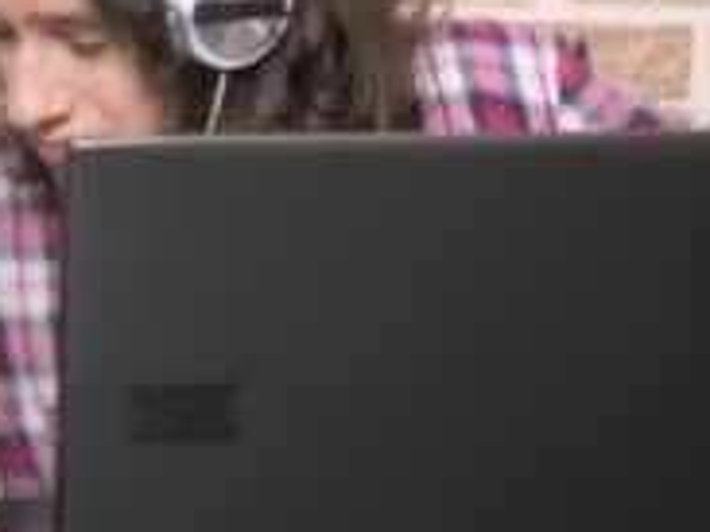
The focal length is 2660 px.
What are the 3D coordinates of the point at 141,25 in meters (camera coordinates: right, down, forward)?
(-0.13, -0.15, 1.70)

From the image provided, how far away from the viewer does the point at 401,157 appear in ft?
3.48

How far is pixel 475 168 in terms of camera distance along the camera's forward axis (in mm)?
1069

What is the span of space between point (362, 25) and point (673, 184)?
2.58 ft

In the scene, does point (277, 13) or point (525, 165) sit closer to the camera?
point (525, 165)

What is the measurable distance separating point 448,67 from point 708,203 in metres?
0.88

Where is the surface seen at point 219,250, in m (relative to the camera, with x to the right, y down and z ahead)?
(-0.05, -0.01, 1.06)

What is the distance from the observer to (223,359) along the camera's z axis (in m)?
1.07

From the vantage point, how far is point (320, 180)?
3.48ft

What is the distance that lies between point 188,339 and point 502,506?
150 mm

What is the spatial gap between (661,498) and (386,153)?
0.19 m

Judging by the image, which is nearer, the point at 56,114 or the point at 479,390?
the point at 479,390

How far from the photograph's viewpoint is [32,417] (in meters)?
1.94

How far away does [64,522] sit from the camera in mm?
1094

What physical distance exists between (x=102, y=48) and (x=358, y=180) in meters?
0.66

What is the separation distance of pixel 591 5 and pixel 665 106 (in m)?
0.10

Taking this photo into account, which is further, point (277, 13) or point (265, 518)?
point (277, 13)

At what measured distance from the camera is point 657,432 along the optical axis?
111cm

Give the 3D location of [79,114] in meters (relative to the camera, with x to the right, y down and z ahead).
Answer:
(-0.17, -0.10, 1.69)

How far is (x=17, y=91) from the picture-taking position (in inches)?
68.0

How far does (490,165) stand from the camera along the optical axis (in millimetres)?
1070
